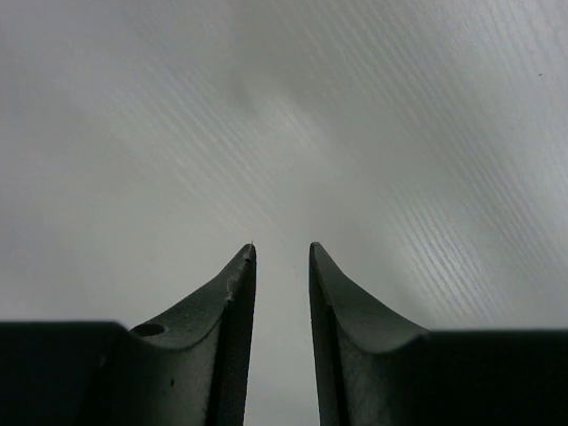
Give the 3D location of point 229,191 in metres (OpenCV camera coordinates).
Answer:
(-0.030, -0.012, 0.223)

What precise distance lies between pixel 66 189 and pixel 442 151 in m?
0.202

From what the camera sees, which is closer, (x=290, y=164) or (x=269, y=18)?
(x=269, y=18)

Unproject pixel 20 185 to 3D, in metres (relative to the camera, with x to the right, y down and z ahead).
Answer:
(-0.145, -0.015, 0.222)

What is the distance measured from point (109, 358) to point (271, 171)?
0.596 feet

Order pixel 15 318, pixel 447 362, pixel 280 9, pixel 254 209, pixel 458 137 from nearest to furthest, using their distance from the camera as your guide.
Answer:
pixel 447 362 < pixel 280 9 < pixel 458 137 < pixel 254 209 < pixel 15 318

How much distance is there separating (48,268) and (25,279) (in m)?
0.022

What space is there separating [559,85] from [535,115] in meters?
0.016

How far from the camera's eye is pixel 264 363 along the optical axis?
322mm

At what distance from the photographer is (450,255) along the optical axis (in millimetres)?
250

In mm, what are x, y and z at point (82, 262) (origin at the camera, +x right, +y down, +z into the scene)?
(-127, 31, 258)

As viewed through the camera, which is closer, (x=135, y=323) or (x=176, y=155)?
(x=176, y=155)

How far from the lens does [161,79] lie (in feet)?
0.608

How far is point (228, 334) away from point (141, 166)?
154mm

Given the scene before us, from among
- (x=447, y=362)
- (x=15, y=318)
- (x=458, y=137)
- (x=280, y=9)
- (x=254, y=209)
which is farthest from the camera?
(x=15, y=318)

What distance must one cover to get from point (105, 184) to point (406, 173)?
0.162 m

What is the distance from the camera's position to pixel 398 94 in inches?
7.41

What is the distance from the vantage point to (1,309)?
28.7 cm

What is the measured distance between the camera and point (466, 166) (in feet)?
0.693

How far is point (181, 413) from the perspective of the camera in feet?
0.192

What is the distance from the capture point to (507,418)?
3.0cm

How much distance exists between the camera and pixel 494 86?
0.607 feet
